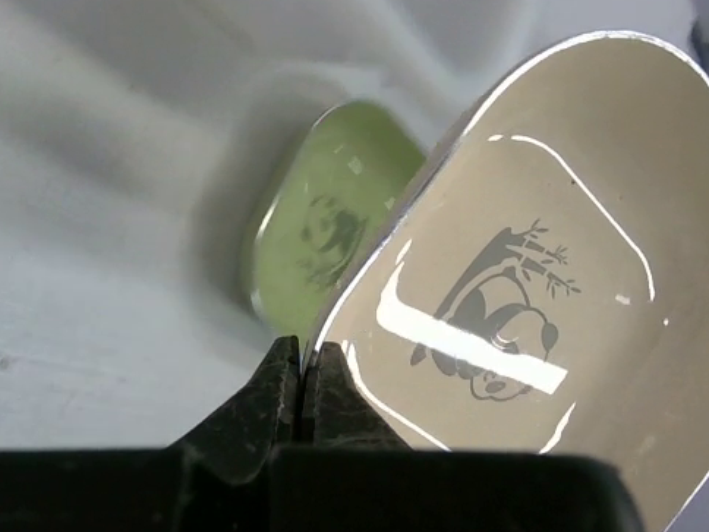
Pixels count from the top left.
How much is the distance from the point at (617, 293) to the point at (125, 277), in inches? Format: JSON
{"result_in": 8.3}

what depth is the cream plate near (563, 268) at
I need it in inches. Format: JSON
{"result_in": 7.9}

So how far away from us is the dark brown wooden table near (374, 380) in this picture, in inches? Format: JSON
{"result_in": null}

